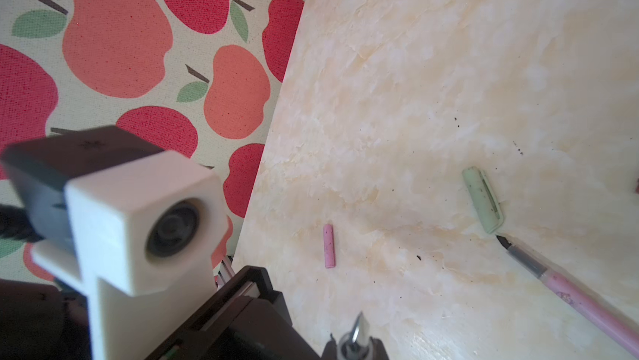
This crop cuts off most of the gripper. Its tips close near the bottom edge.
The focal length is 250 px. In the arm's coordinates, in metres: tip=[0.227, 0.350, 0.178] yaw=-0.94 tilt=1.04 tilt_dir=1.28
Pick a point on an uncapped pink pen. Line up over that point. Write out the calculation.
Uncapped pink pen: pixel (611, 326)
Where the gripper would land: (492, 318)
Gap right in the picture ~ 0.069 m
Gap up in the picture ~ 0.000 m
Picture right, in the arm's axes = (cos(yaw), sin(yaw)) = (cos(-0.94), sin(-0.94)) = (0.590, -0.808)
Picture up, in the arm's axes = (-sin(yaw), cos(yaw)) = (0.808, 0.590)
Move = gap right * picture right + gap up * picture up = 0.069 * (0.590, -0.808) + 0.000 * (0.808, 0.590) = (0.041, -0.056) m
New position = tip + move = (0.227, 0.350) + (0.041, -0.056) = (0.268, 0.294) m
Length of the move = sqrt(0.041**2 + (-0.056)**2) = 0.069 m
Lined up before moving (within 0.02 m)? 0.069 >= 0.02, so no
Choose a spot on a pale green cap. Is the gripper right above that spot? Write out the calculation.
Pale green cap: pixel (483, 200)
Where the gripper would land: (492, 318)
Gap right in the picture ~ 0.009 m (measured in the arm's xy plane; from this camera angle, the point appears left of the landing spot)
Gap up in the picture ~ 0.090 m
Picture right, in the arm's axes = (cos(yaw), sin(yaw)) = (cos(-0.94), sin(-0.94)) = (0.590, -0.808)
Picture up, in the arm's axes = (-sin(yaw), cos(yaw)) = (0.808, 0.590)
Move = gap right * picture right + gap up * picture up = 0.009 * (0.590, -0.808) + 0.090 * (0.808, 0.590) = (0.078, 0.046) m
New position = tip + move = (0.227, 0.350) + (0.078, 0.046) = (0.305, 0.396) m
Length of the move = sqrt(0.078**2 + 0.046**2) = 0.091 m
Lined up (within 0.02 m)? 0.091 >= 0.02, so no
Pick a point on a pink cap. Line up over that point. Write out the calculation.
Pink cap: pixel (329, 245)
Where the gripper would land: (492, 318)
Gap right in the picture ~ -0.195 m
Gap up in the picture ~ 0.077 m
Picture right, in the arm's axes = (cos(yaw), sin(yaw)) = (cos(-0.94), sin(-0.94)) = (0.590, -0.808)
Picture up, in the arm's axes = (-sin(yaw), cos(yaw)) = (0.808, 0.590)
Move = gap right * picture right + gap up * picture up = -0.195 * (0.590, -0.808) + 0.077 * (0.808, 0.590) = (-0.053, 0.203) m
New position = tip + move = (0.227, 0.350) + (-0.053, 0.203) = (0.174, 0.553) m
Length of the move = sqrt((-0.053)**2 + 0.203**2) = 0.210 m
Lined up before moving (within 0.02 m)? 0.210 >= 0.02, so no
